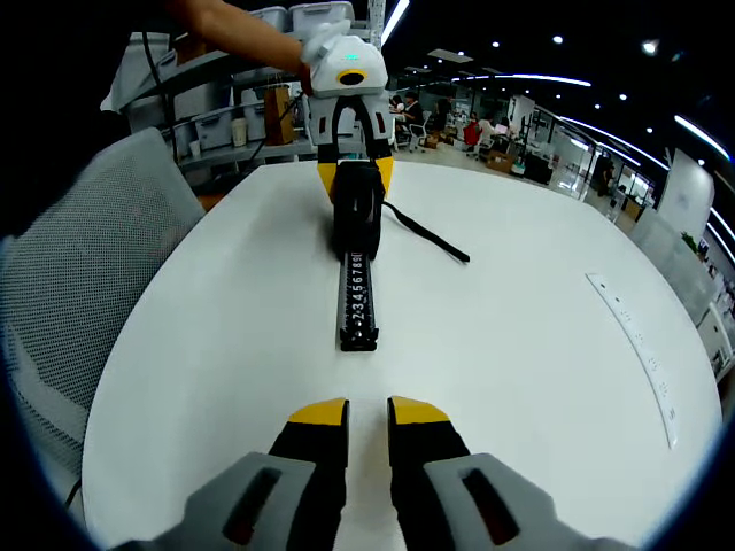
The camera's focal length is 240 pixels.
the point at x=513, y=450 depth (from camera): 11.1 cm
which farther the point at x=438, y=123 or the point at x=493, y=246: The point at x=438, y=123
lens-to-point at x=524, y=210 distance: 41.8 cm
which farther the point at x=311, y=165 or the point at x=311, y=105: The point at x=311, y=165
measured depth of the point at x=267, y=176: 45.4 cm
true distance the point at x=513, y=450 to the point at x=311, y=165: 60.0 cm
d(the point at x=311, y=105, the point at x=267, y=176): 28.9 cm
